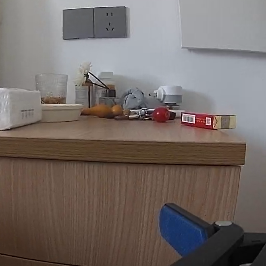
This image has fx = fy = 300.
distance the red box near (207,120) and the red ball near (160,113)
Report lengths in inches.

That's roughly 4.9 in.

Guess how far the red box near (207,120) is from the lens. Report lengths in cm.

It's 45.8 cm away.

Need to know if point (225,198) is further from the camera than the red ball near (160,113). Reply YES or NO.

NO

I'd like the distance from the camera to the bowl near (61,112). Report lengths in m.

I'd say 0.546 m.

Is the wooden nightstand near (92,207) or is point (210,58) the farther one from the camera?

Point (210,58) is more distant.

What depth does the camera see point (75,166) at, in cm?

I'd say 34.2 cm.

